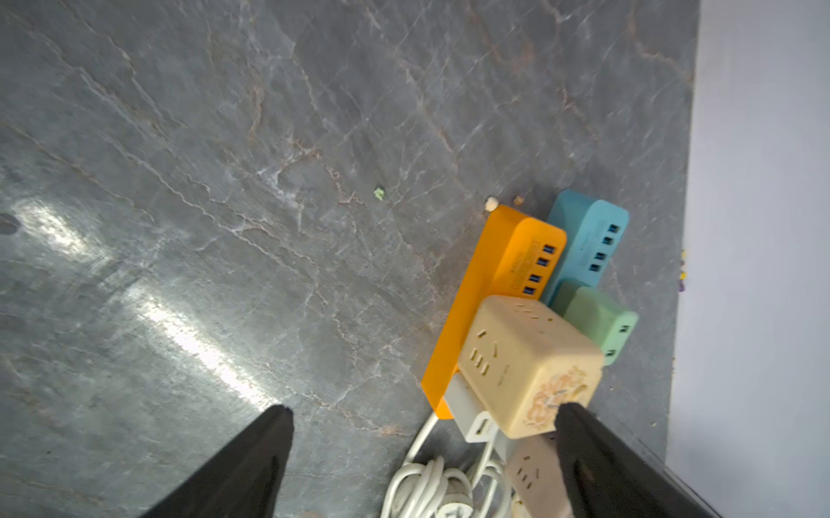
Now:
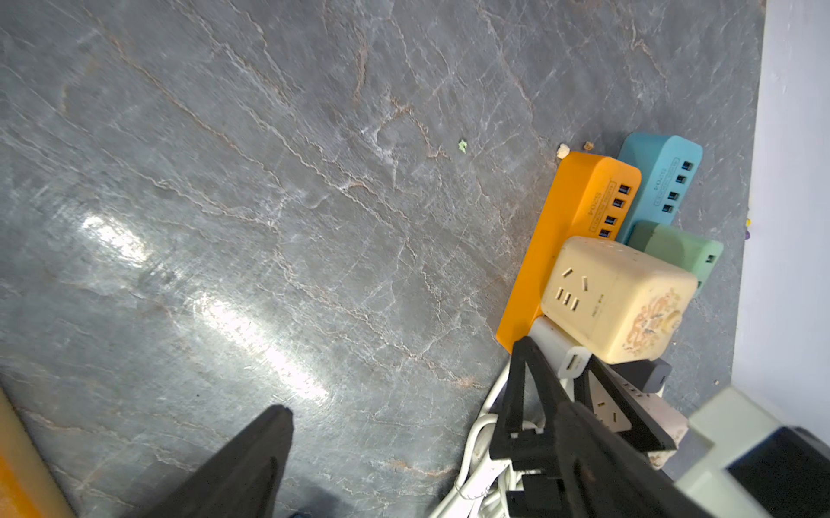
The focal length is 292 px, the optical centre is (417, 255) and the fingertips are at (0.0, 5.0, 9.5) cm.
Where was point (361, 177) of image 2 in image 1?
[258, 219]
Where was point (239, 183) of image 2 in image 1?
[101, 220]
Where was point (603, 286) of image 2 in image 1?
[509, 356]
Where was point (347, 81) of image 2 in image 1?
[240, 119]
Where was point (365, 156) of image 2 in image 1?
[263, 198]
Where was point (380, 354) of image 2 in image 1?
[286, 404]
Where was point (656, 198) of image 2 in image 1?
[582, 258]
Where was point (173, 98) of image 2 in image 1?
[9, 122]
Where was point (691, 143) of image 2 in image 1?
[617, 207]
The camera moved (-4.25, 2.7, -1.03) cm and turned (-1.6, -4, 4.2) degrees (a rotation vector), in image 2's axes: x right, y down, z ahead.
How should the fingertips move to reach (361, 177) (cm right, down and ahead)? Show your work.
Same point in image 1: (258, 219)
Lens distortion: small
Without the rotation = (258, 219) rotated by (1.6, 4, -4.2) degrees = (281, 223)
Parallax in x = 281 - 361 = -80 px
Pixels from centre = 281 - 417 = -136 px
Depth = (focal length × move right - pixels from centre × move ahead) / parallax = (292 × (-4.25) - (-136) × (-1.03)) / (-80) = (-1241 - 140.08) / (-80) = -1381.08 / (-80) = 17.3 cm
Right of the camera ≈ -3.3 cm
Down from the camera ≈ -4.3 cm
From the fingertips = (right, down, depth) - fingertips = (-3.3, -4.3, 17.3) - (0.0, 5.0, 9.5) = (-3.3, -9.3, 7.8) cm
Between the fingers? no
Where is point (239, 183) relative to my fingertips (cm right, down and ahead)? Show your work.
Same point in image 1: (101, 220)
Lens distortion: small
Without the rotation = (101, 220) rotated by (1.6, 4, -4.2) degrees = (140, 235)
Parallax in x = 140 - 239 = -99 px
Pixels from centre = 140 - 417 = -277 px
Depth = (focal length × move right - pixels from centre × move ahead) / parallax = (292 × (-4.25) - (-277) × (-1.03)) / (-99) = (-1241 - 285.31) / (-99) = -1526.31 / (-99) = 15.4 cm
Right of the camera ≈ -9.4 cm
Down from the camera ≈ -3.6 cm
From the fingertips = (right, down, depth) - fingertips = (-9.4, -3.6, 15.4) - (0.0, 5.0, 9.5) = (-9.4, -8.6, 5.9) cm
Between the fingers? no
